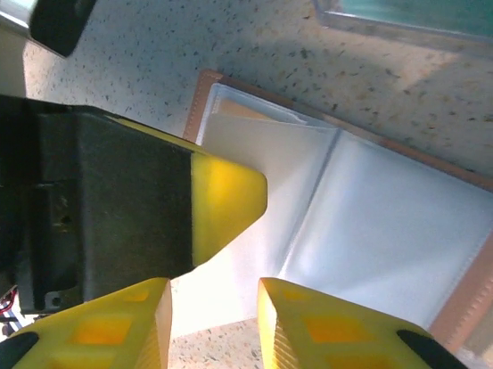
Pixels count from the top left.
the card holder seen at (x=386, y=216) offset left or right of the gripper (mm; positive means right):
74
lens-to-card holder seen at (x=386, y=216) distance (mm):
148
